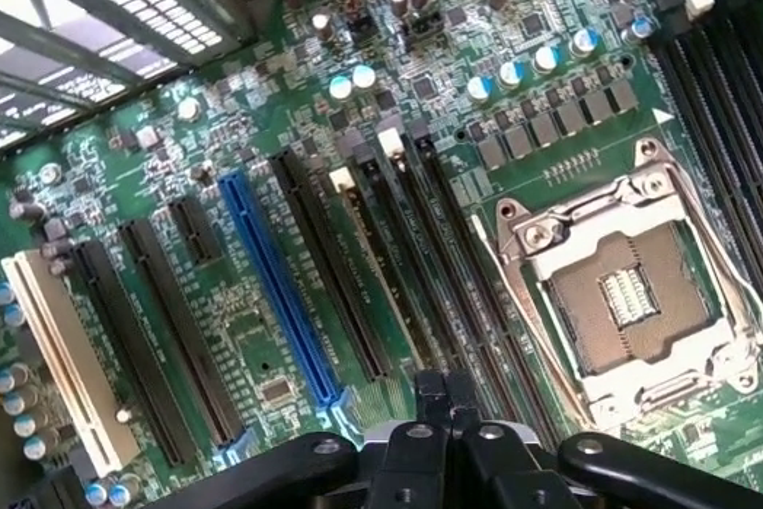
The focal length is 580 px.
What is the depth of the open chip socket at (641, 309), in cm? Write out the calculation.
Actual size: about 8.3 cm
Edge pixels: (584, 194), (685, 397)
Apparent size = sqrt((685 - 584)^2 + (397 - 194)^2) = 227 px
Distance from the camera = focal length * actual size / apparent size = 580 * 8.3 / 227 = 21.2 cm
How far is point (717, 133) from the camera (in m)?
0.209
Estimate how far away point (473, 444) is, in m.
0.111
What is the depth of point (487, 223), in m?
0.212
